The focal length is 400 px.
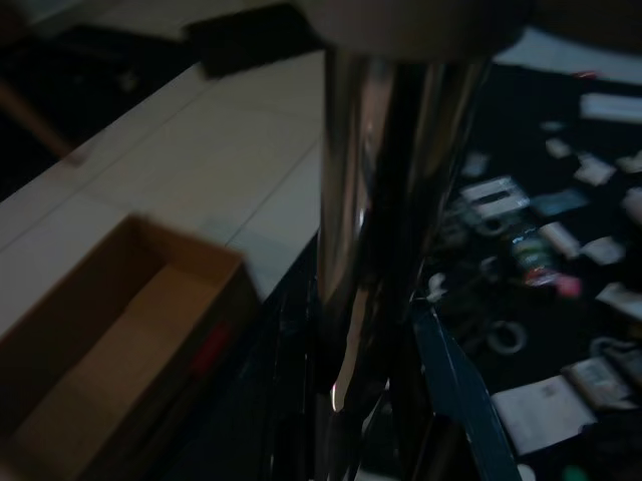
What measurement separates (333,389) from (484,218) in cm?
91.8

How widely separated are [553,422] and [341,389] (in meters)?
0.734

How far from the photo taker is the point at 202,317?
64.6cm

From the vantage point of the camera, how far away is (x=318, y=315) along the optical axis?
0.252 ft

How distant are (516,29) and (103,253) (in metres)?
0.839

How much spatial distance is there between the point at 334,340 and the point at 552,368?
2.566ft

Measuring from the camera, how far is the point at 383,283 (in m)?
0.066

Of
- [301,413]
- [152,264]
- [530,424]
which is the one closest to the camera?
[301,413]

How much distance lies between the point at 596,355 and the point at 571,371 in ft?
0.217

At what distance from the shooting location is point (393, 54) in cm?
5.3

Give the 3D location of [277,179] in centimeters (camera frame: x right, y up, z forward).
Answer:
(-12.5, 17.6, 107.9)

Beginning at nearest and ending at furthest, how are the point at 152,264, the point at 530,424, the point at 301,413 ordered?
the point at 301,413, the point at 530,424, the point at 152,264

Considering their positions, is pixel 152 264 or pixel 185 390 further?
pixel 152 264

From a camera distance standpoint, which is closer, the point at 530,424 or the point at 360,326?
the point at 360,326

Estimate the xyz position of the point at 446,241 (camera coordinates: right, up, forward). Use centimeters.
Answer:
(26.4, 1.2, 88.6)

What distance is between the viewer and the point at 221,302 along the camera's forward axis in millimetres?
683

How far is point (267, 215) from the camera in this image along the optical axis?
0.999 meters

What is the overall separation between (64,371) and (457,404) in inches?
35.43

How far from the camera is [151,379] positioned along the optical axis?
587 mm

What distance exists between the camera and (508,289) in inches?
32.12

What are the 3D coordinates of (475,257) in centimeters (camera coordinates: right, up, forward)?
(32.3, -2.2, 87.6)

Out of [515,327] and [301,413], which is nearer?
[301,413]

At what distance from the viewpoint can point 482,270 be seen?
2.768ft
